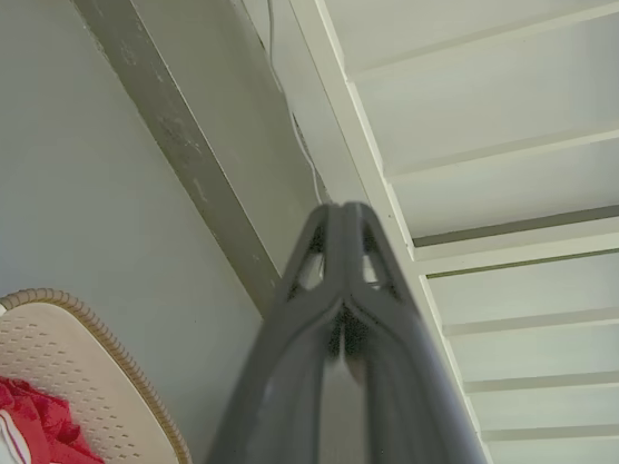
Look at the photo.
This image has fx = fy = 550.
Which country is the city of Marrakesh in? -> Morocco
What depth would a depth sensor at the camera report for the basket at (100, 387)? -> 49.2 centimeters
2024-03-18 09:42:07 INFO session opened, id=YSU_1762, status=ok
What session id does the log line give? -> YSU_1762
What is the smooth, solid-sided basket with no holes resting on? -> The basket actually has small holes in it.
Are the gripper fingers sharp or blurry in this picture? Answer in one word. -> Blurry
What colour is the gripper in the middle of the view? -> Grey
Which of the point at (533, 70) and the point at (210, 109) is at the front, depth-wise? -> the point at (210, 109)
closer one? the point at (108, 277) / the point at (237, 185) -> the point at (108, 277)
